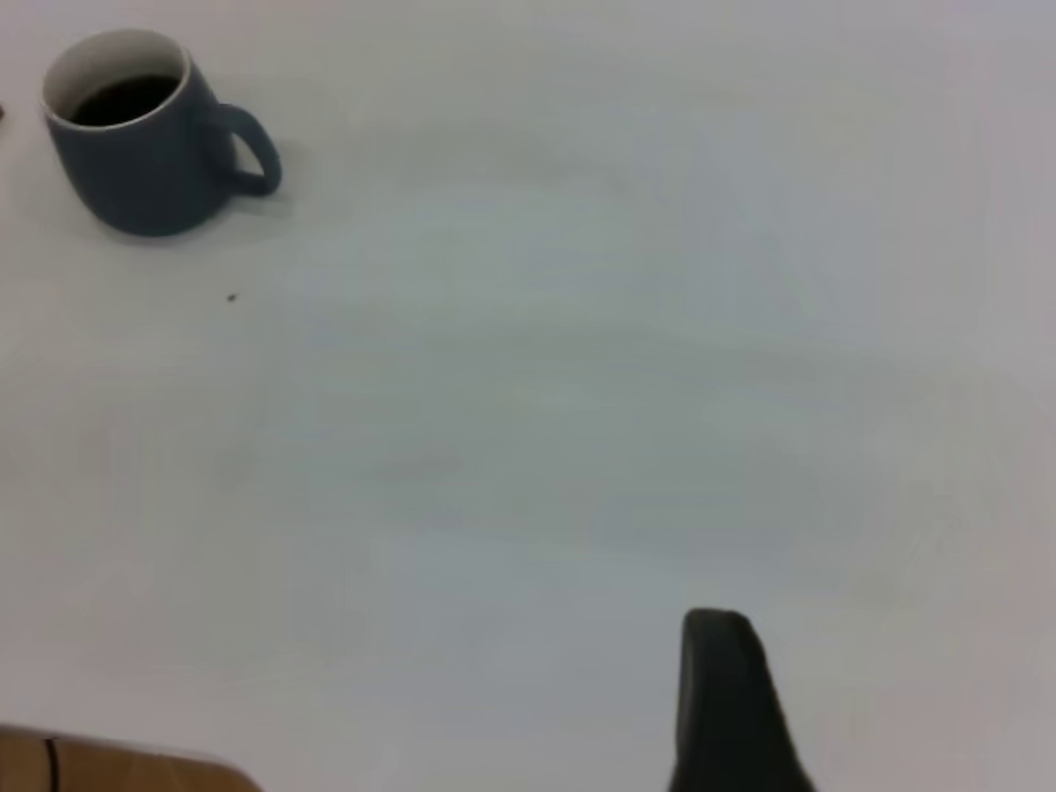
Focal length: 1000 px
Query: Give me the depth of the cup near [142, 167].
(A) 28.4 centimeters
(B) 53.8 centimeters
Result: B
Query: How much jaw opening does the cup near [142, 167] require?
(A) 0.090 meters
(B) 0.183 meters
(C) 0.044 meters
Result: A
